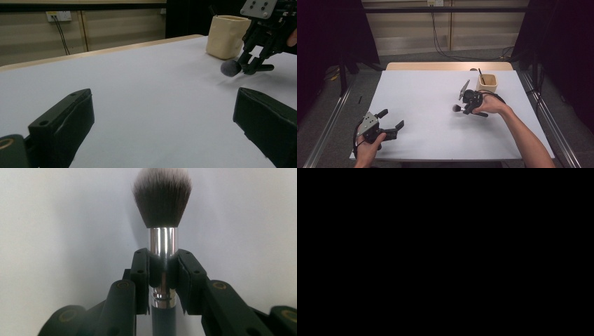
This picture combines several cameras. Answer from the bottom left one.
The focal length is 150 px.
**Ranking the makeup brush @ 162,224 and the spot at 193,241 by distance from the camera, which comes out farther? Answer in JSON.**
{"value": "spot at 193,241"}

**What's the 3D distance the makeup brush @ 162,224 to the spot at 88,320 (centimeters)? Answer in JSON.**
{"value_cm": 5.7}

**Along the viewing direction, how far away is the spot at 230,218 (centimeters)? Answer in JSON.**
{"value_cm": 13.0}

**Am I right that the spot at 88,320 is closer to the camera than the spot at 109,281, or not? Answer in JSON.**
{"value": true}

